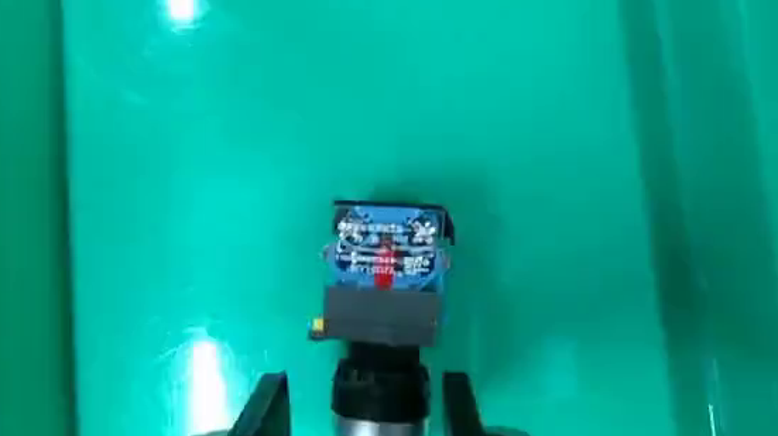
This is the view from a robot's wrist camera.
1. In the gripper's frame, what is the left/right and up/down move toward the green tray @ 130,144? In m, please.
0.088 m to the left; 0.070 m up.
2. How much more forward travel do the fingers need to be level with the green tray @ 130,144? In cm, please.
4.9 cm.
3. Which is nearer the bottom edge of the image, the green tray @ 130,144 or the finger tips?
The finger tips.
